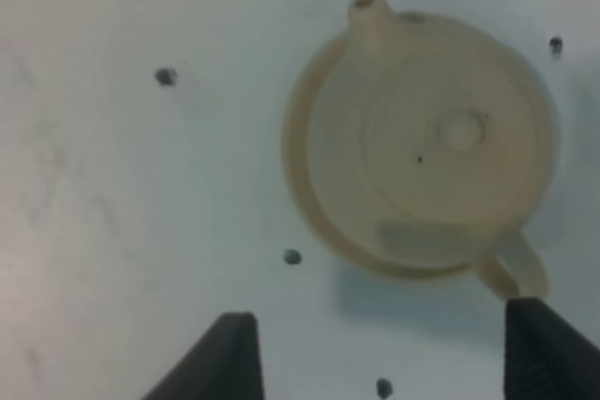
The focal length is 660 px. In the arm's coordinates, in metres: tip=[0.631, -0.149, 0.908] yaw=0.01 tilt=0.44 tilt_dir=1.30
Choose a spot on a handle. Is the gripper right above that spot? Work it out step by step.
Handle: pixel (528, 281)
Spot straight below the gripper: (298, 251)
Offset right in the image ≈ 0.074 m
Offset up in the image ≈ -0.006 m
Image right, in the arm's axes = (cos(yaw), sin(yaw)) = (cos(0.01), sin(0.01)) = (1.000, 0.010)
Image up, in the arm's axes = (-sin(yaw), cos(yaw)) = (-0.010, 1.000)
Move = offset right × image right + offset up × image up = 0.074 × (1.000, 0.010) + (-0.006) × (-0.010, 1.000) = (0.074, -0.005) m
Goal = tip + move = (0.631, -0.149) + (0.074, -0.005) = (0.705, -0.154) m
Distance to move = √(0.074² + (-0.005)²) = 0.074 m
Lined up (within 0.02 m)? 0.074 ≥ 0.02, so no
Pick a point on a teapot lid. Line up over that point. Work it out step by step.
Teapot lid: pixel (426, 131)
Spot straight below the gripper: (298, 251)
Offset right in the image ≈ 0.033 m
Offset up in the image ≈ 0.044 m
Image right, in the arm's axes = (cos(yaw), sin(yaw)) = (cos(0.01), sin(0.01)) = (1.000, 0.010)
Image up, in the arm's axes = (-sin(yaw), cos(yaw)) = (-0.010, 1.000)
Move = offset right × image right + offset up × image up = 0.033 × (1.000, 0.010) + 0.044 × (-0.010, 1.000) = (0.033, 0.044) m
Goal = tip + move = (0.631, -0.149) + (0.033, 0.044) = (0.664, -0.105) m
Distance to move = √(0.033² + 0.044²) = 0.055 m
Already lined up (within 0.02 m)? 0.055 ≥ 0.02, so no
